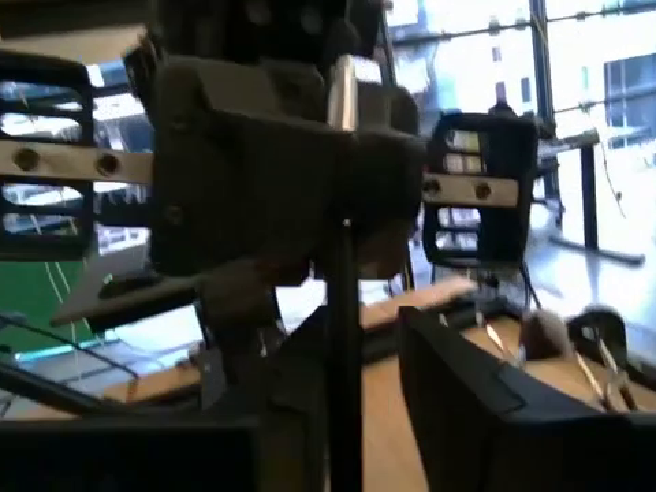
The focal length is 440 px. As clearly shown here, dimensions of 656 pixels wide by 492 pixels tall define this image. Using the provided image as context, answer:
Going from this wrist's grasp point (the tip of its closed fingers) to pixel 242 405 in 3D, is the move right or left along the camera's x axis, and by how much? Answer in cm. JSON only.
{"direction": "left", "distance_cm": 2.3}

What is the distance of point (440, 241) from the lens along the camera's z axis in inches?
6.95

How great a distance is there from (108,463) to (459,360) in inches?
2.26

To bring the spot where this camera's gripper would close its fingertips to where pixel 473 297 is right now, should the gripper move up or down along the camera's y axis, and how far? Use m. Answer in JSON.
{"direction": "down", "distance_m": 0.063}

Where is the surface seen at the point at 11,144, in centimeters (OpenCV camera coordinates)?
(-8.9, -2.9, 12.4)

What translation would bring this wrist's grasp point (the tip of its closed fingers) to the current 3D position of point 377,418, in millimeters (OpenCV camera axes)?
(44, 174, 386)

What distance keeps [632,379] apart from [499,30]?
406.3 centimetres

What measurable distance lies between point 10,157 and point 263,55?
3.37 inches

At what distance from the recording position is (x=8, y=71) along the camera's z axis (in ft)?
0.39

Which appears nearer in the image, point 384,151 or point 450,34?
point 384,151

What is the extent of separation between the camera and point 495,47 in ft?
12.47

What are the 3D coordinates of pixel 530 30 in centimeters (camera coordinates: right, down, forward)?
(177.7, -188.7, 386.5)

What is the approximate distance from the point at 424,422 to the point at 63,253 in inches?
4.62

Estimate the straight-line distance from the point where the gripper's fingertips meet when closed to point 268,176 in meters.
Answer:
0.04

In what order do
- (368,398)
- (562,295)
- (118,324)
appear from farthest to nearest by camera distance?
1. (562,295)
2. (118,324)
3. (368,398)

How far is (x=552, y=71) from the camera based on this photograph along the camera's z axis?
3.95 meters

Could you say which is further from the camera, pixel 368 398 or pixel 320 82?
pixel 368 398

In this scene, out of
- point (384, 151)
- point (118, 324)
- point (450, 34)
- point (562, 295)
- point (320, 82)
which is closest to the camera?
point (384, 151)

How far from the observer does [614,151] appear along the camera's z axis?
422.0cm

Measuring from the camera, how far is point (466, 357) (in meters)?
0.08

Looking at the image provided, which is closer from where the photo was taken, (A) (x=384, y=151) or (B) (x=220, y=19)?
(A) (x=384, y=151)

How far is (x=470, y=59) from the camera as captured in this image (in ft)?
12.37

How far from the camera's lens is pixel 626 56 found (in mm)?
4114

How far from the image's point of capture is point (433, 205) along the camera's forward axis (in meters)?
0.16

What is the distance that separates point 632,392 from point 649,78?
496.7 centimetres

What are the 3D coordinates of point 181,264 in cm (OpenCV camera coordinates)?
(-4.1, 0.5, 12.3)

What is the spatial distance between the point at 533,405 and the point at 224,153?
91 millimetres
